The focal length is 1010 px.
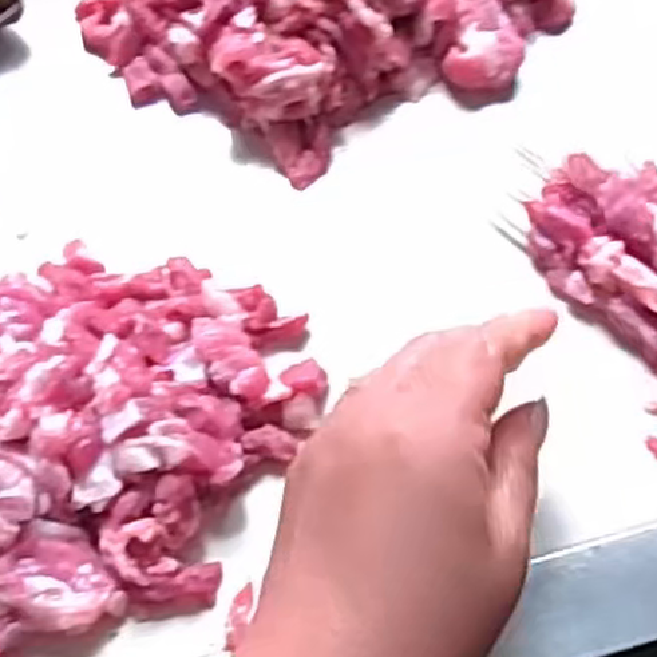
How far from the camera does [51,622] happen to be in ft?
1.093

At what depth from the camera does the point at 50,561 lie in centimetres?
34.0

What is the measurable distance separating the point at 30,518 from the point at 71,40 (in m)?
0.253

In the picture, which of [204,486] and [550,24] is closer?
[204,486]

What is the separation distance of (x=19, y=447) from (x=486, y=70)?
10.33 inches

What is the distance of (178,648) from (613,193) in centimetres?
24.0

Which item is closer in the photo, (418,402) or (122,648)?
(418,402)

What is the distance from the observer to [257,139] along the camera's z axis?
0.448 meters

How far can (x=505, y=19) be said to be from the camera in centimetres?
47.5

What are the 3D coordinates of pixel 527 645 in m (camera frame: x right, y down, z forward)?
(0.066, 0.106, 0.340)

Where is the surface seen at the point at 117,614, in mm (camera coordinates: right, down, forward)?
(-72, 97, 342)

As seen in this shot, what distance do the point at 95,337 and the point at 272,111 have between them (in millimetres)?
134

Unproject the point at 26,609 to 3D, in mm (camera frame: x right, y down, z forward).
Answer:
(-100, 93, 332)

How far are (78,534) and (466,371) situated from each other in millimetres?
149

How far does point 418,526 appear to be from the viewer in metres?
0.271

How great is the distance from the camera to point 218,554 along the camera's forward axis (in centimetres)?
35.8

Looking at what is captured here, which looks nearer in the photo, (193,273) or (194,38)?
(193,273)

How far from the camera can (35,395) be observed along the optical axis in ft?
1.137

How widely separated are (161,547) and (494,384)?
0.432 ft

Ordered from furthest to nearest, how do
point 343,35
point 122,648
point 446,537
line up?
point 343,35 > point 122,648 > point 446,537

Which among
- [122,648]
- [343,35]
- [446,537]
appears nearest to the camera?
[446,537]

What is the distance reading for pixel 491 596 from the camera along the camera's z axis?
276 mm

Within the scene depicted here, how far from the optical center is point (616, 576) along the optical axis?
0.354m
